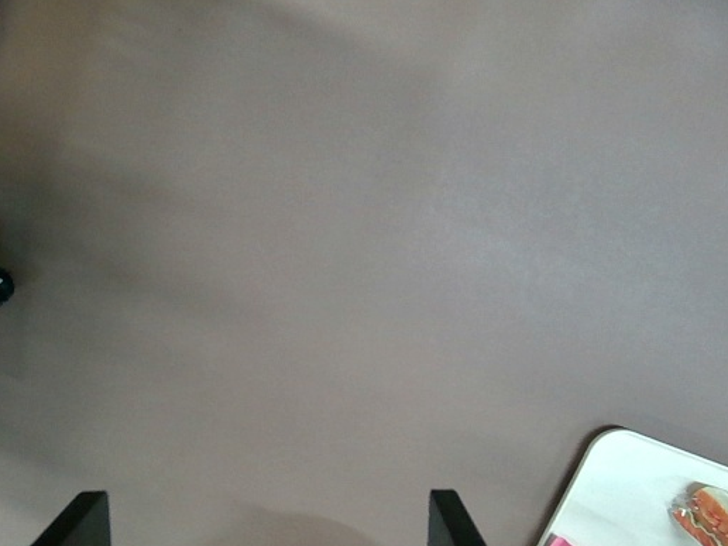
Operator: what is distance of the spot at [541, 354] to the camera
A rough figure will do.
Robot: In this image, the depth of the spot at [541, 354] is roughly 21 in.
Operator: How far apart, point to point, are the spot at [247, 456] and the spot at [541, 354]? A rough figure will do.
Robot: The distance of the spot at [247, 456] from the spot at [541, 354] is about 12 in.
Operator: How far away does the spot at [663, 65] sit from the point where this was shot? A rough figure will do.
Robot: In camera coordinates, the spot at [663, 65] has a depth of 20 in.
